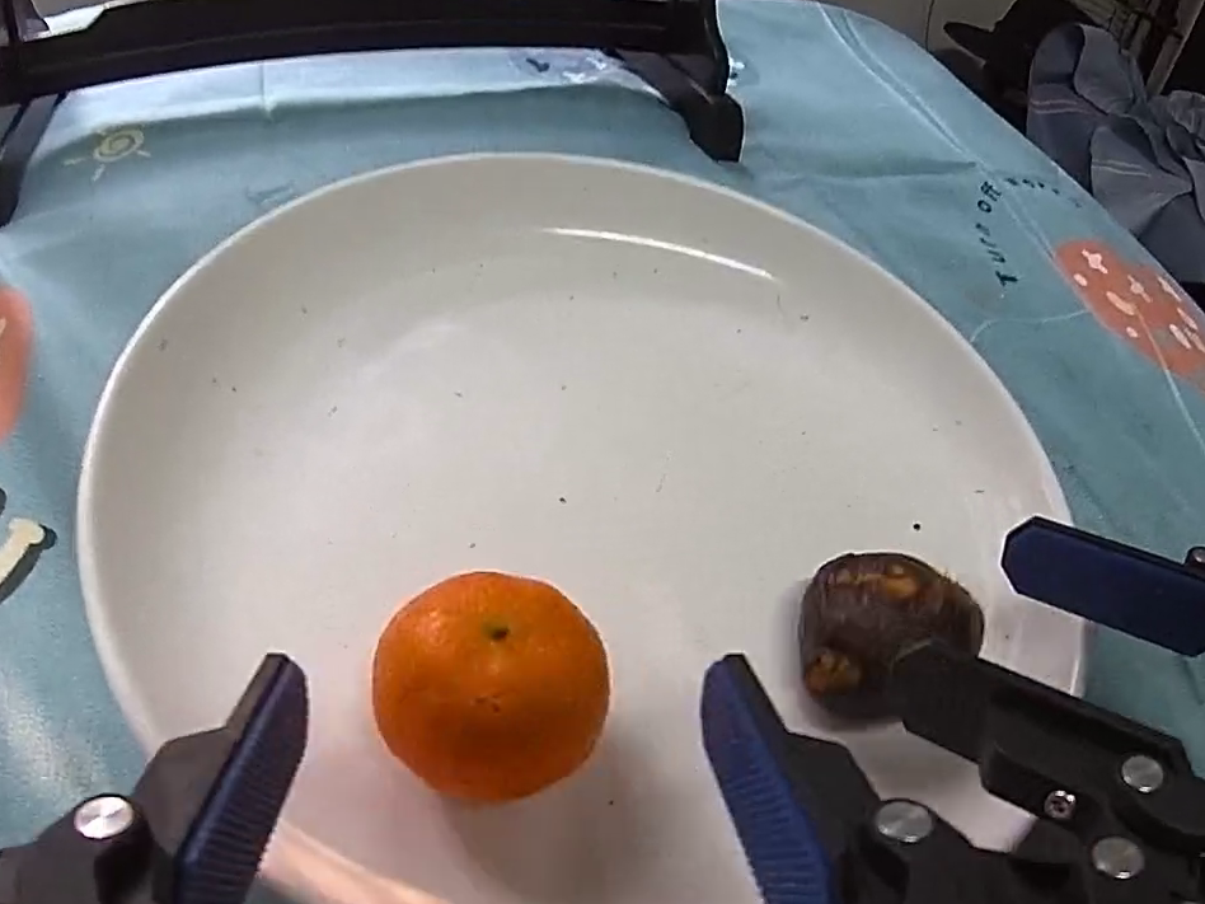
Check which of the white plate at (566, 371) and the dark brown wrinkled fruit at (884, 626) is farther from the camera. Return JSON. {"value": "white plate"}
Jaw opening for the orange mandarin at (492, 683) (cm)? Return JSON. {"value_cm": 4.4}
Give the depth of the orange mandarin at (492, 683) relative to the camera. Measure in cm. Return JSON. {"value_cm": 12.9}
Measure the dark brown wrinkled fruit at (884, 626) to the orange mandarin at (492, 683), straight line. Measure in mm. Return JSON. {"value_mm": 89}
